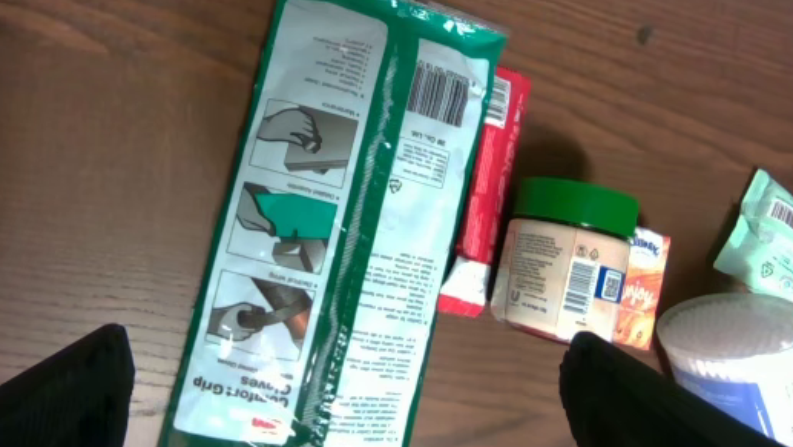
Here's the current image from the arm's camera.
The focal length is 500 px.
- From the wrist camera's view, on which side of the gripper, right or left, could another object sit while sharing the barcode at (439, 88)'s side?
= right
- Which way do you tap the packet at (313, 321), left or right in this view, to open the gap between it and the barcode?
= left
